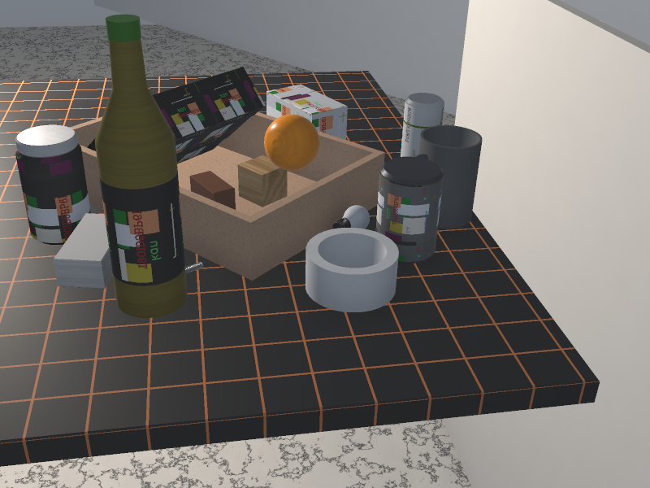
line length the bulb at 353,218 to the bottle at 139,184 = 31.2 centimeters
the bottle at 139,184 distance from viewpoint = 71.8 centimeters
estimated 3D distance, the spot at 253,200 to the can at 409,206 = 25.2 centimeters
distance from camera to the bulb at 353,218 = 94.6 centimeters
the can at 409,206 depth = 86.1 centimeters
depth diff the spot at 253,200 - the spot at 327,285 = 21.7 centimeters
